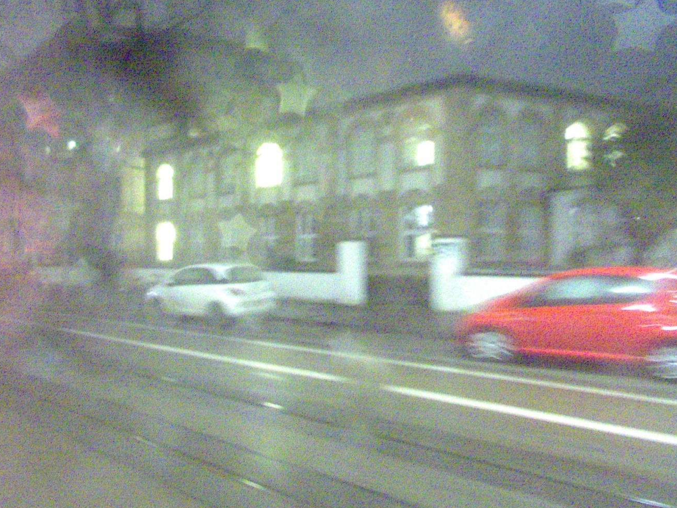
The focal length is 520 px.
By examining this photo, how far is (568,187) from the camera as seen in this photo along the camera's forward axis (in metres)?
22.4

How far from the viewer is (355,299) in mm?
15188

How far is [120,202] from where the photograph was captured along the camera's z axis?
16952 millimetres

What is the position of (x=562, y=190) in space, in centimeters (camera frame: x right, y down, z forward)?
(857, -238, 2120)

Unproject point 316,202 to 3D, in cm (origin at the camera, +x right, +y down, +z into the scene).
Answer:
(-107, -232, 2381)

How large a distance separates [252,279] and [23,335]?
5.15 metres

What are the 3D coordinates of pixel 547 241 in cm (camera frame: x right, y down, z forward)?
(824, -51, 2186)

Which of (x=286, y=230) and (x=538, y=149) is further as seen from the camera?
(x=286, y=230)

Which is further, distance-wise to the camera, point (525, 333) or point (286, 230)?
point (286, 230)

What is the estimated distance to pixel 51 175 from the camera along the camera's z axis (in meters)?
38.8

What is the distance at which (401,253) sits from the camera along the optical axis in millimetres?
21345

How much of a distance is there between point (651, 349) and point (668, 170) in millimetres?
8968

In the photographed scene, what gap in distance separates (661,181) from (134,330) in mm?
13449

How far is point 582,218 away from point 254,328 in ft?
53.3

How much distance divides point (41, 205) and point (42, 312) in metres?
28.8

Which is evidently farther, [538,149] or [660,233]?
[538,149]

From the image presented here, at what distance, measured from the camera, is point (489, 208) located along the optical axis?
20830 mm

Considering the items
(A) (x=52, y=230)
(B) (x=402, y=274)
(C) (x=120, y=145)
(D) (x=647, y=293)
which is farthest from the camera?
(A) (x=52, y=230)

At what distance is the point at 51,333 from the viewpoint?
415 inches

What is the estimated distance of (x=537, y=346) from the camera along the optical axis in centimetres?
793

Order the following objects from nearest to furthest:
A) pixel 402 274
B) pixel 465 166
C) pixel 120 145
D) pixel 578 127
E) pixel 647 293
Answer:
pixel 647 293
pixel 120 145
pixel 465 166
pixel 402 274
pixel 578 127

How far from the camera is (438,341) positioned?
10352 mm

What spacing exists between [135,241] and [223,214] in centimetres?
1572
